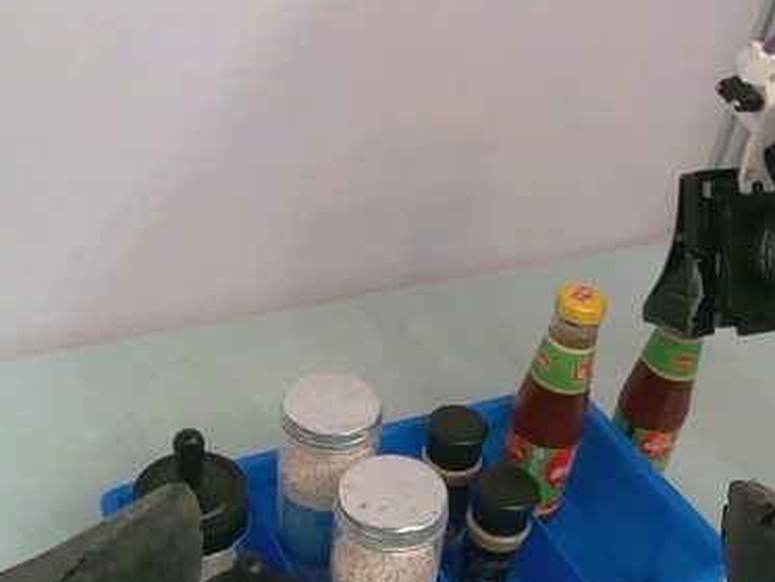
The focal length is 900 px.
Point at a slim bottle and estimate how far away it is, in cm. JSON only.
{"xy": [547, 420], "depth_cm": 60.1}
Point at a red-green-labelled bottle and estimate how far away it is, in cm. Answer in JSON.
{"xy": [651, 414], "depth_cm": 64.9}
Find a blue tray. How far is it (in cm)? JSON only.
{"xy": [622, 562], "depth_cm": 64.3}
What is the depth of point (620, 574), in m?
0.641
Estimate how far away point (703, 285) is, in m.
0.548
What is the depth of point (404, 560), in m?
0.455
